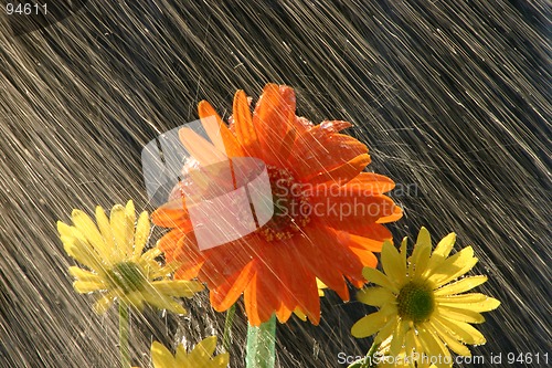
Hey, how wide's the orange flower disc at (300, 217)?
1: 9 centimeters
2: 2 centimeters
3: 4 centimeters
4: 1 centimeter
1
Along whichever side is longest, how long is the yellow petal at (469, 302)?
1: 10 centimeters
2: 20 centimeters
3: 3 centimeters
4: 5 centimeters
3
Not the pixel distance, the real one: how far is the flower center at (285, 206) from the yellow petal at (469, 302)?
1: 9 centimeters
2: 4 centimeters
1
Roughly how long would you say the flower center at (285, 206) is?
3 centimeters.
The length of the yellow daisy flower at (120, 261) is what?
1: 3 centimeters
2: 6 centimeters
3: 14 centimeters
2
